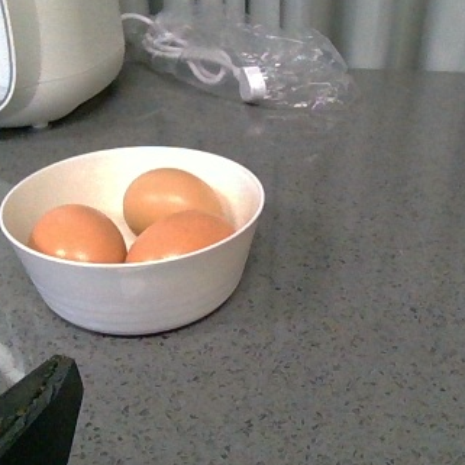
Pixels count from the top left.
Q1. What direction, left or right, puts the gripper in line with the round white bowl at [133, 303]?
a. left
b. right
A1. a

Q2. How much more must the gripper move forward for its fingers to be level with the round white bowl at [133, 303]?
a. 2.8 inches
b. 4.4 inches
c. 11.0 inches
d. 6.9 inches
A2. b

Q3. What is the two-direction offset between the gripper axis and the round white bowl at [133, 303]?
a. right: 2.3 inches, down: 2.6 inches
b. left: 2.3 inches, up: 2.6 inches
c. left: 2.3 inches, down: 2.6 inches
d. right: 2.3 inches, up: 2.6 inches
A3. c

